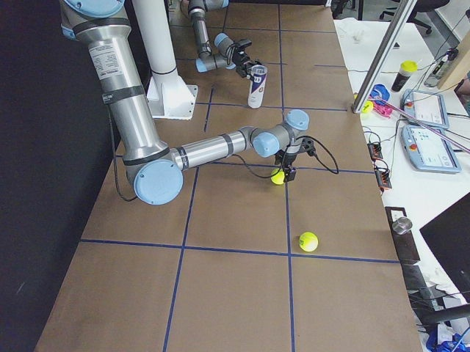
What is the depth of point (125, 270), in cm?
97.7
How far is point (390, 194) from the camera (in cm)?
127.4
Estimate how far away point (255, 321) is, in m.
0.884
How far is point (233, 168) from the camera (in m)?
1.228
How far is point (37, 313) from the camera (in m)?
0.980
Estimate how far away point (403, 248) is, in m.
1.057
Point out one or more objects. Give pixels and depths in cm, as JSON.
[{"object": "black computer monitor", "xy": [448, 236], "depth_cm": 88.4}, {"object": "metal cup", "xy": [400, 226], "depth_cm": 108.0}, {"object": "aluminium frame post", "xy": [402, 13], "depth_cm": 101.9}, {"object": "spare tennis balls on desk", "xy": [369, 106], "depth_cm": 154.6}, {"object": "dark bottle yellow lid", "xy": [407, 67], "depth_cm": 156.2}, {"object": "blue cloth", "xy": [380, 93], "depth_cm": 167.8}]
